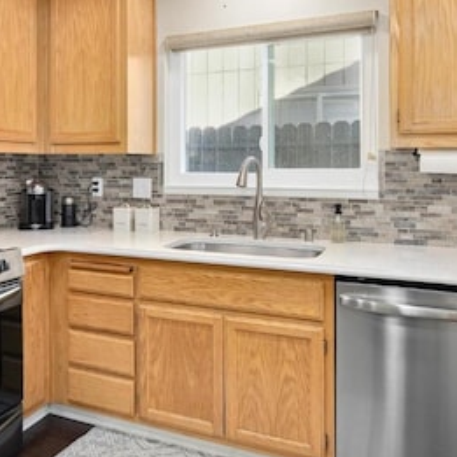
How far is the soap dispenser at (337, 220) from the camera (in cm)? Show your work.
Endpoints: (338, 203), (337, 242)
Actual span ≈ 20.0 cm
Span in the image = √((338 - 337)² + (242 - 203)²) = 39 px
Focal length ≈ 550 px
Depth = focal length × actual span / span in the image = 550 × 20.0 / 39 = 282.1 cm
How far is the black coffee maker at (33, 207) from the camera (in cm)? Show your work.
Endpoints: (35, 178), (35, 230)
Actual span ≈ 30.7 cm
Span in the image = 230 - 178 = 52 px
Depth = focal length × actual span / span in the image = 550 × 30.7 / 52 = 324.7 cm
